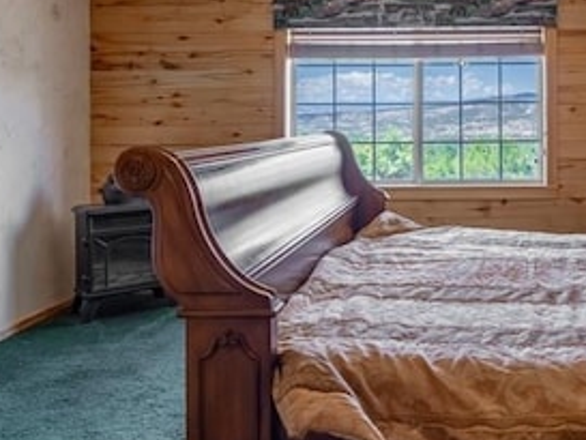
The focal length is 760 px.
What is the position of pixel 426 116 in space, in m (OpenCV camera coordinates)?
(0.89, -0.69, 4.96)

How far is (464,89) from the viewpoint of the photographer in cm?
489

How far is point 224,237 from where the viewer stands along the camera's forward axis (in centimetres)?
184

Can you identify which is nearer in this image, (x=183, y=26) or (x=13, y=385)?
(x=13, y=385)

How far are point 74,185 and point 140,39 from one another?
1046 mm

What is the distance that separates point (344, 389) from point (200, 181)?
556 mm

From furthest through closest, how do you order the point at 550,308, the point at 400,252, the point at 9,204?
the point at 9,204 → the point at 400,252 → the point at 550,308

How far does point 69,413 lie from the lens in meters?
3.24

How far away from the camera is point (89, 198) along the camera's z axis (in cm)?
535

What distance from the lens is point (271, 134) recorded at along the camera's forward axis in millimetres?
5055

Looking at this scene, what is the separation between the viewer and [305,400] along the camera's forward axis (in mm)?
1537

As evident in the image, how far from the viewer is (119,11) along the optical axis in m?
5.16

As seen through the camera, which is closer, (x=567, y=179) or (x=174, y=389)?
(x=174, y=389)

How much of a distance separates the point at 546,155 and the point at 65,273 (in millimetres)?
3176

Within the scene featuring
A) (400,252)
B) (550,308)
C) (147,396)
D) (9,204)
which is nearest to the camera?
(550,308)

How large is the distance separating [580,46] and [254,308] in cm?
375

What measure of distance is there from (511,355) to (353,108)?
362 cm

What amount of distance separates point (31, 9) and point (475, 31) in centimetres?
267

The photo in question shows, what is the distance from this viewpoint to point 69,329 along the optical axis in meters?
4.56

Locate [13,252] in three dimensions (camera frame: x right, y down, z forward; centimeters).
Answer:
(-154, 17, 459)

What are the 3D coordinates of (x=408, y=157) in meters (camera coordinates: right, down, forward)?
(0.78, -0.42, 5.01)

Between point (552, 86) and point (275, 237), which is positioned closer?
point (275, 237)

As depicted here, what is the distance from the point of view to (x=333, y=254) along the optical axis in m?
2.66
